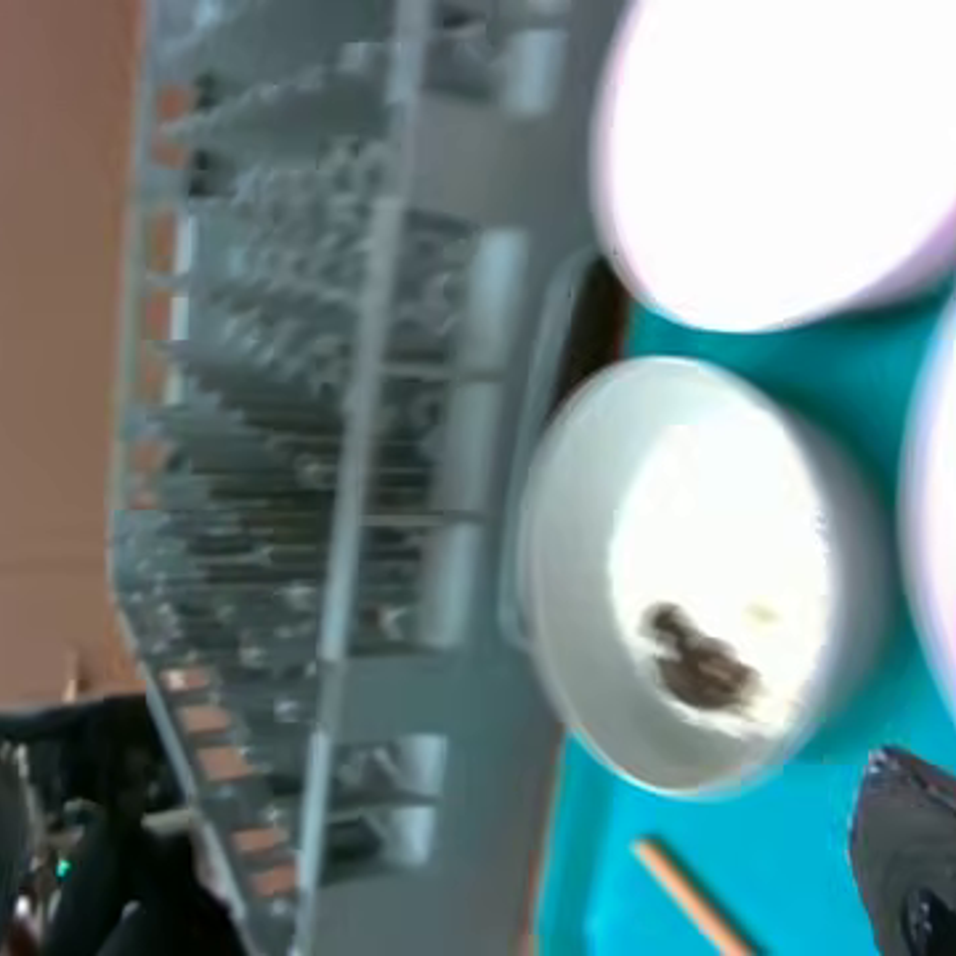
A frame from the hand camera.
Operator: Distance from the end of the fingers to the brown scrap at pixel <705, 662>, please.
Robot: 7.1 in
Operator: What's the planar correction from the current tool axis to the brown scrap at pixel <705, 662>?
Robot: right by 3.1 in; down by 3.4 in
